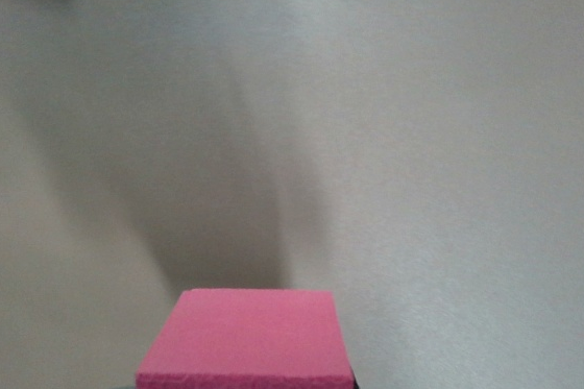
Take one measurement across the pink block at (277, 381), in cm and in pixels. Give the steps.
Physical size ≈ 6.1 cm
Edges: (137, 381), (353, 381)
Apparent size = 353 - 137 = 216 px
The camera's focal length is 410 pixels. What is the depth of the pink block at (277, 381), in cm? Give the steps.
Distance = focal length · physical size / apparent size = 410 · 6.1 / 216 = 11.6 cm
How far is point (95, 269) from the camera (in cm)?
23.4
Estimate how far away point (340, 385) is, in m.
0.111
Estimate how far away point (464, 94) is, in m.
0.202
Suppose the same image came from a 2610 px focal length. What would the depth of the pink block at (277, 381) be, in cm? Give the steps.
Distance = focal length · physical size / apparent size = 2610 · 6.1 / 216 = 73.7 cm
